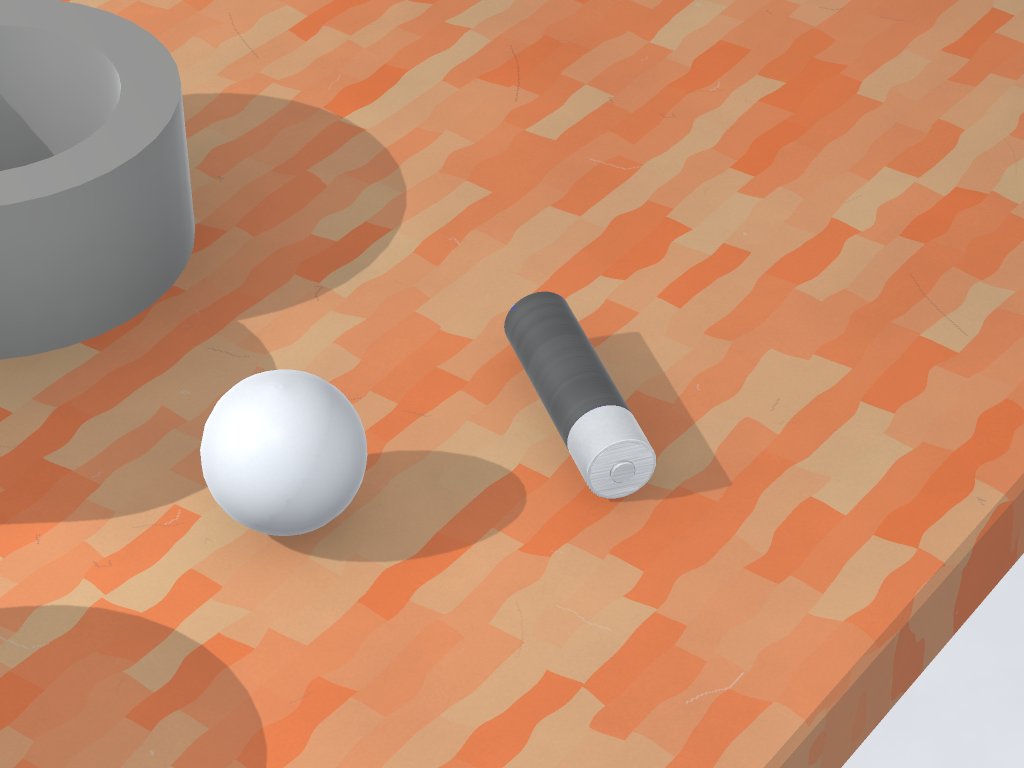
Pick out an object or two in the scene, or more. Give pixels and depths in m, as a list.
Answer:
- battery (579,396): 0.642 m

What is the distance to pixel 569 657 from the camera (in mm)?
594

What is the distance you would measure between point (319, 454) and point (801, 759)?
0.131 m

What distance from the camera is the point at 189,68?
80.0cm

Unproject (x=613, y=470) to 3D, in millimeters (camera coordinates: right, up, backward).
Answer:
(25, -21, -630)

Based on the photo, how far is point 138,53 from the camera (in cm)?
71.4

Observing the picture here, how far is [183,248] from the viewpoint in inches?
28.03

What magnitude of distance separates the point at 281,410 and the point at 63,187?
10.1 centimetres

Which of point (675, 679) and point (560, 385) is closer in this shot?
point (675, 679)

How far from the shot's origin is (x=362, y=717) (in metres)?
0.579

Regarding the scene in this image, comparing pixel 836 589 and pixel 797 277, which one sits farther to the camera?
pixel 797 277

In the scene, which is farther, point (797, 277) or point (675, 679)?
point (797, 277)

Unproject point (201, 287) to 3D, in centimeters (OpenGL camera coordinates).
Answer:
(-8.5, 2.6, -70.9)

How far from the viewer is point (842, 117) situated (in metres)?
0.776

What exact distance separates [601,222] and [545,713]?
0.195m

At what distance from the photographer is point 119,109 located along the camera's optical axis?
691mm

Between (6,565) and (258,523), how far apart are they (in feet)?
0.205

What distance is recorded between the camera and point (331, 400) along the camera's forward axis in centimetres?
61.1
